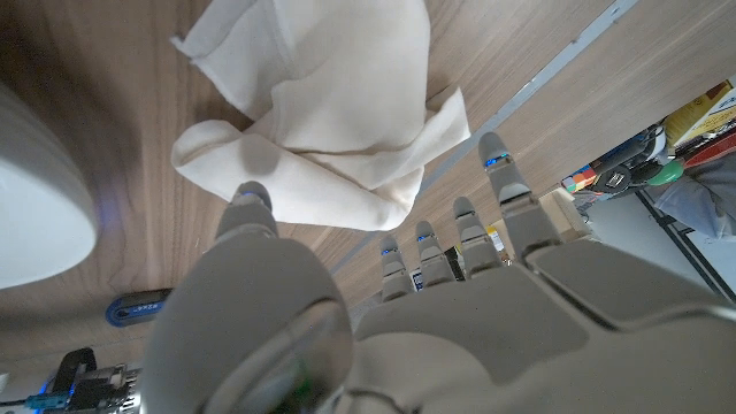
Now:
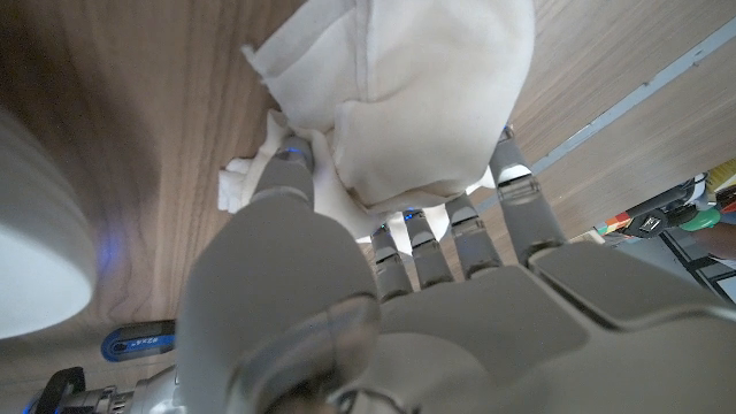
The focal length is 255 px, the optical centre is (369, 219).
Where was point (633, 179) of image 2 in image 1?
[584, 134]
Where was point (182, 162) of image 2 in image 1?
[160, 130]
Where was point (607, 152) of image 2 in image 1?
[553, 108]
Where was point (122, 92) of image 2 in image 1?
[99, 66]
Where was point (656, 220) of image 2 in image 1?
[620, 175]
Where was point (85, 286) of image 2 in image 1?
[89, 231]
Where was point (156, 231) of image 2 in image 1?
[144, 198]
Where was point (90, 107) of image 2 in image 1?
[72, 81]
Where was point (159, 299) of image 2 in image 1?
[154, 267]
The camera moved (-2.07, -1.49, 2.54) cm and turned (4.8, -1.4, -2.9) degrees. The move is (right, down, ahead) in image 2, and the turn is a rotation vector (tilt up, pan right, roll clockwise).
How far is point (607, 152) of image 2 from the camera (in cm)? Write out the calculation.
Same point in image 1: (553, 108)
Lens distortion: small, but non-square pixels can throw off triangulation
Depth by eye ≈ 22.7 cm
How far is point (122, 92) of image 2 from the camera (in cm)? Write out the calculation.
Same point in image 1: (99, 66)
Lens distortion: small, but non-square pixels can throw off triangulation
Depth by eye ≈ 10.4 cm
